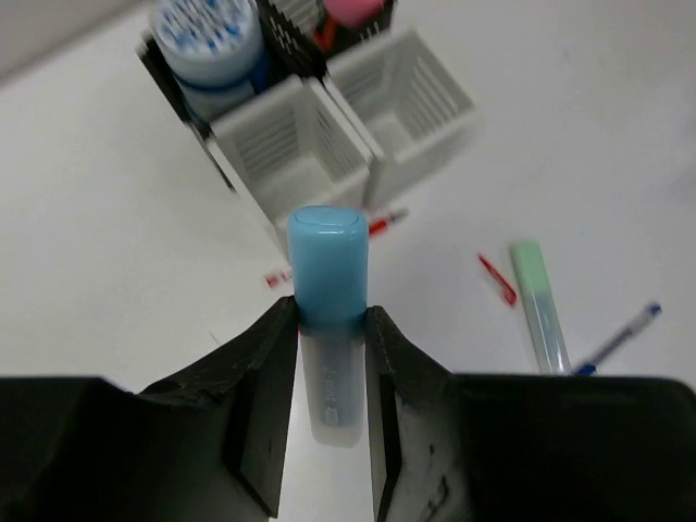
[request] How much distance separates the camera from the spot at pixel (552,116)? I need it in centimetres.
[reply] approx. 41.1 centimetres
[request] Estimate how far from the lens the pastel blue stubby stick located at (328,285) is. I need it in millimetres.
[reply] approx. 133 millimetres
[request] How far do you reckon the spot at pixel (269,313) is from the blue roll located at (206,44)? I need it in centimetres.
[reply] approx. 19.8 centimetres
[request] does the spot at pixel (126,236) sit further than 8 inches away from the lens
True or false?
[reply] true
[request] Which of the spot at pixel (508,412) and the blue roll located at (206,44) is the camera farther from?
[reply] the blue roll located at (206,44)
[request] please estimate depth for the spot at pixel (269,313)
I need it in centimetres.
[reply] approx. 13.0 centimetres
